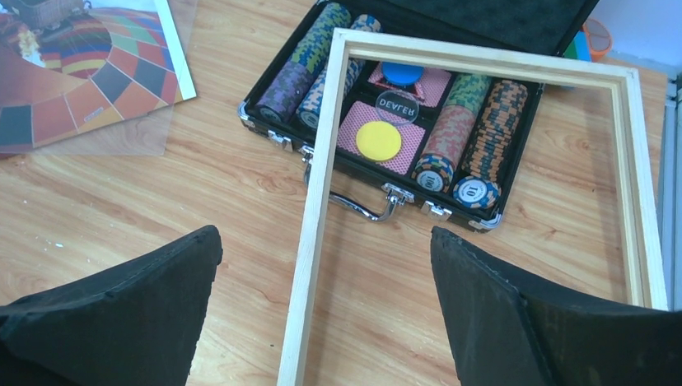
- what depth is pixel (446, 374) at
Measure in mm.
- about 326 mm
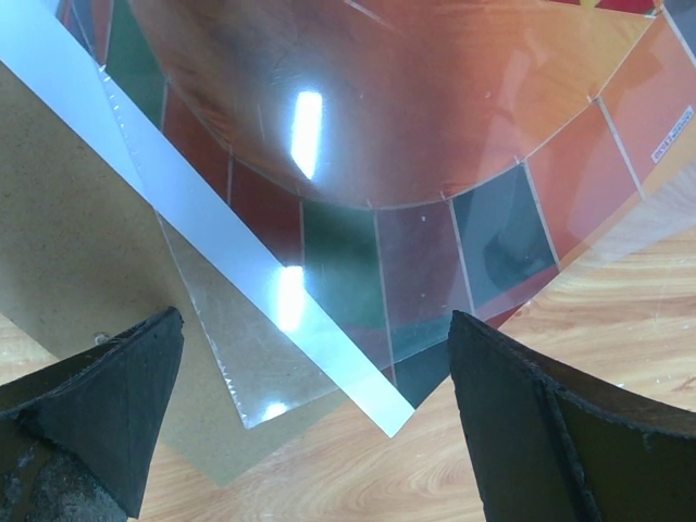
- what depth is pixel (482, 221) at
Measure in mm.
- about 186 mm
